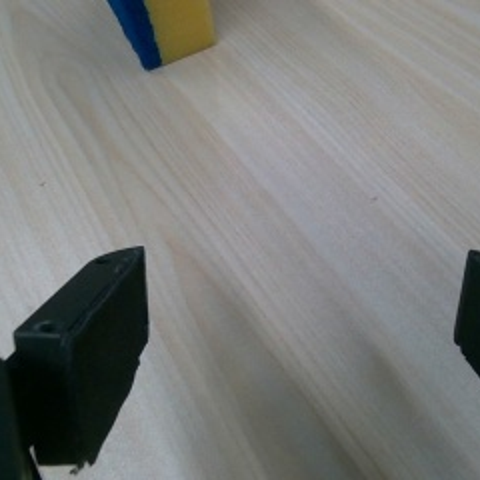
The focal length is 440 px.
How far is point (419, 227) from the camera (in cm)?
15.0
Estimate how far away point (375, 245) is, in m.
0.148
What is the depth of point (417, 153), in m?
0.161
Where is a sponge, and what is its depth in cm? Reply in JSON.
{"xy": [167, 25], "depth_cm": 17.4}
